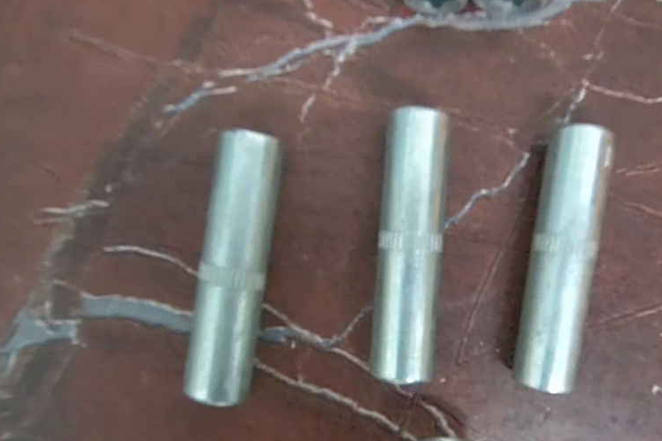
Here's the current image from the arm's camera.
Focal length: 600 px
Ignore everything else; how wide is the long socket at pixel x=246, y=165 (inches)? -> 0.4
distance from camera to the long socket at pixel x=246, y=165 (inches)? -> 4.0
